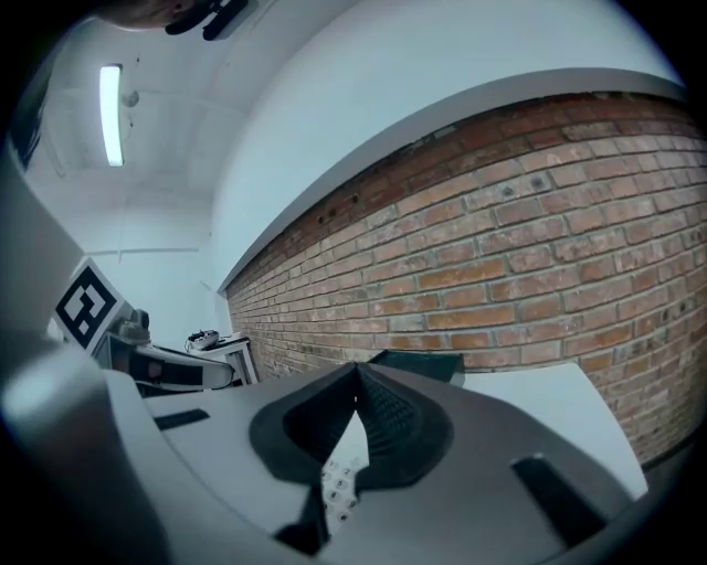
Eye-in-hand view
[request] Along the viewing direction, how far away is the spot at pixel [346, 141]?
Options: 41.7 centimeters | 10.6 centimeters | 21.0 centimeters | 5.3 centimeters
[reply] 41.7 centimeters
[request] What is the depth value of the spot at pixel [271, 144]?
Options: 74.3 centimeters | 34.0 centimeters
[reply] 74.3 centimeters
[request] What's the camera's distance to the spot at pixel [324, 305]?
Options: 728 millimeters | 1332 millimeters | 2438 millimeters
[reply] 728 millimeters
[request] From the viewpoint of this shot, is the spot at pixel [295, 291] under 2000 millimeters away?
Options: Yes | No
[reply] Yes
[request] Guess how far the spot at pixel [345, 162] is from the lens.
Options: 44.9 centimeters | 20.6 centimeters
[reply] 44.9 centimeters
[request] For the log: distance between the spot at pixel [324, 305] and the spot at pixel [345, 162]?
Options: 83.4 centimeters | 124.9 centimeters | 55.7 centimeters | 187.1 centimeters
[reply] 55.7 centimeters
